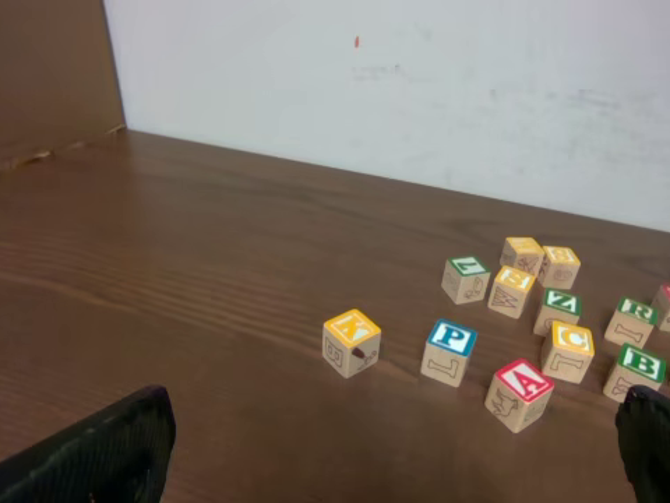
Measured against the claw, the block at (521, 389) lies right.
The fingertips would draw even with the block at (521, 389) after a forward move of 5.9 inches.
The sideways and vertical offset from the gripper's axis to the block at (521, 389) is 3.2 inches to the right and 5.2 inches down.
